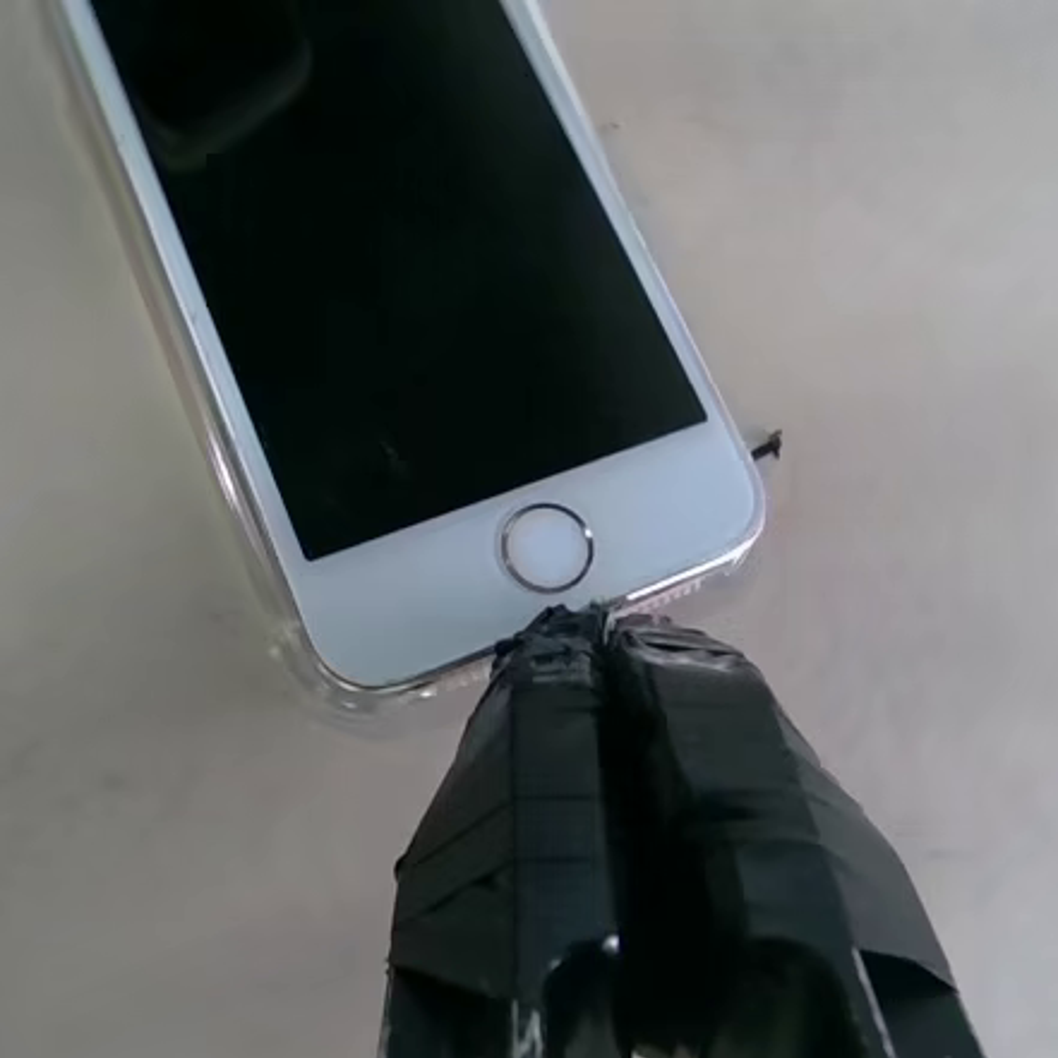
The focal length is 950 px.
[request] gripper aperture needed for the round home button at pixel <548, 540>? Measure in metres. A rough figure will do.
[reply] Roughly 0.01 metres.
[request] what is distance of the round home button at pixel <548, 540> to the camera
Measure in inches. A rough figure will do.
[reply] Roughly 4 inches.
